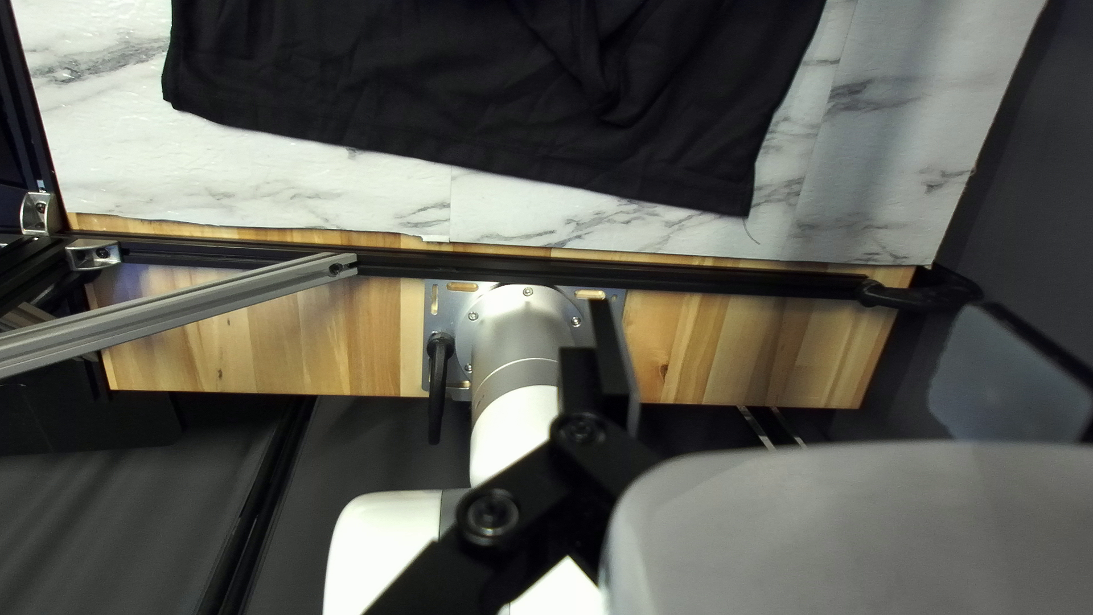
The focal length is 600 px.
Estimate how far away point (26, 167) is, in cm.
47.2
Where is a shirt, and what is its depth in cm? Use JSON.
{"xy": [455, 90], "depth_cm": 46.5}
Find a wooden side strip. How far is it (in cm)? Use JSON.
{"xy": [284, 329], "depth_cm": 55.6}
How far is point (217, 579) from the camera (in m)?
0.77
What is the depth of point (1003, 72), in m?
0.50
